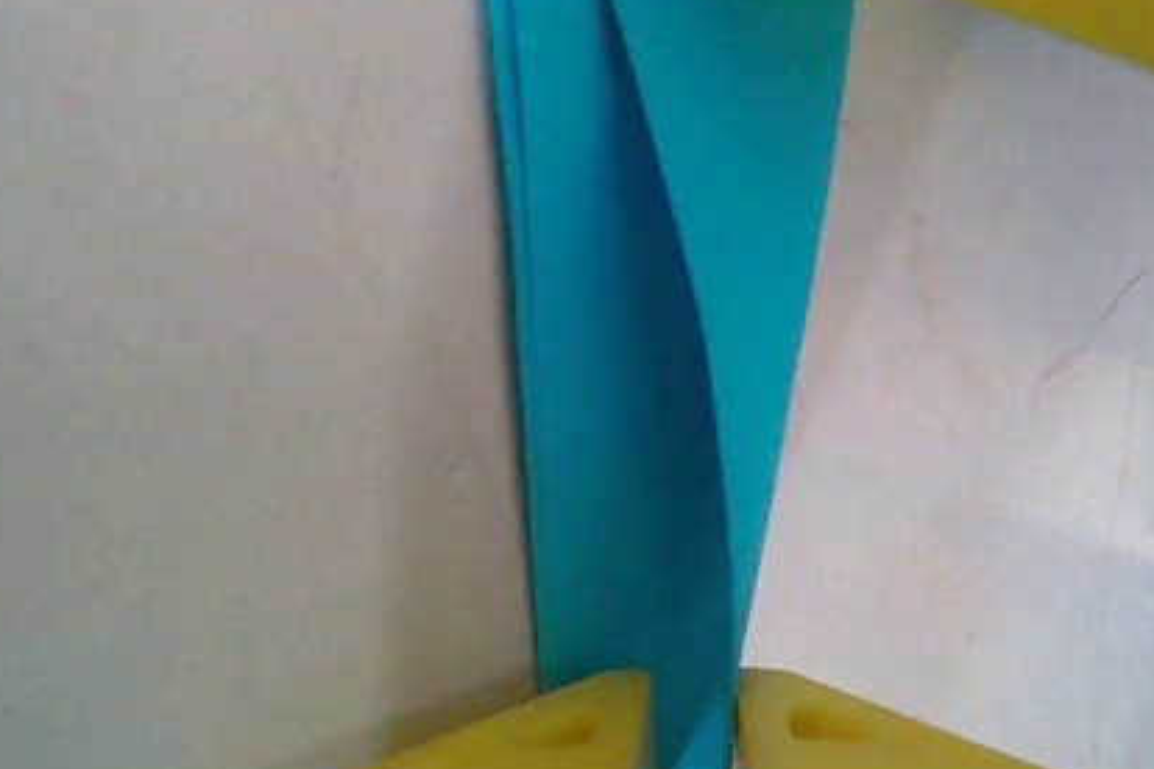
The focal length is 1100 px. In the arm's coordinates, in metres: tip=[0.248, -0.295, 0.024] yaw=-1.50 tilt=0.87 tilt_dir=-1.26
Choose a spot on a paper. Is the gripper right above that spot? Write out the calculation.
Paper: at (667, 40)
Spot straight below the gripper: (659, 709)
Offset right in the image ≈ 0.002 m
Offset up in the image ≈ 0.057 m
Image right, in the arm's axes = (cos(yaw), sin(yaw)) = (cos(-1.50), sin(-1.50)) = (0.071, -0.997)
Image up, in the arm's axes = (-sin(yaw), cos(yaw)) = (0.997, 0.071)
Move = offset right × image right + offset up × image up = 0.002 × (0.071, -0.997) + 0.057 × (0.997, 0.071) = (0.057, 0.002) m
Goal = tip + move = (0.248, -0.295) + (0.057, 0.002) = (0.305, -0.293) m
Distance to move = √(0.057² + 0.002²) = 0.057 m
Lined up (within 0.02 m)? 0.057 ≥ 0.02, so no
